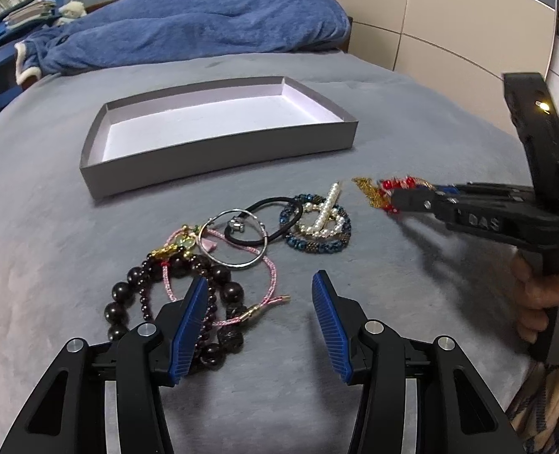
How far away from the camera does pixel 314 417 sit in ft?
0.333

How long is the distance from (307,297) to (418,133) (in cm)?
36.2

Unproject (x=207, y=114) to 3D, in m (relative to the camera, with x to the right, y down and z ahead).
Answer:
(-0.098, -0.155, 0.318)

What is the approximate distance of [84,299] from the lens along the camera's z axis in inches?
5.06

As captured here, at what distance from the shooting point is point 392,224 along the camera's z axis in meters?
0.208

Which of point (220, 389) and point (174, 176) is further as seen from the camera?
point (174, 176)

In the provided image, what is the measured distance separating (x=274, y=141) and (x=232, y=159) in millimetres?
44

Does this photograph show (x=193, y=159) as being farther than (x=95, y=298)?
Yes

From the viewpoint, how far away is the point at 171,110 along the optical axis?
12.76 inches

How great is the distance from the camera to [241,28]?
0.758 m

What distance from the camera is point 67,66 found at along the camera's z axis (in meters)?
0.536

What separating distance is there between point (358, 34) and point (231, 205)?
1851 mm

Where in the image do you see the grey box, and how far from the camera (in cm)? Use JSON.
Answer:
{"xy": [219, 149], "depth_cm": 21.3}

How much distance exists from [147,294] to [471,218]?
193mm

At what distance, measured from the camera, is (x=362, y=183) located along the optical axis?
24.2 centimetres

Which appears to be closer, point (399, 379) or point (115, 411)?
point (399, 379)

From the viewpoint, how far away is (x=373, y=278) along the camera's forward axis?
16.7 cm

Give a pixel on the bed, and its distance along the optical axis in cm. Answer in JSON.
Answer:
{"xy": [406, 116], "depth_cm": 41.7}

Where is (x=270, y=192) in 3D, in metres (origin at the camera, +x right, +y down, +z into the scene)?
(-0.007, -0.029, 0.219)
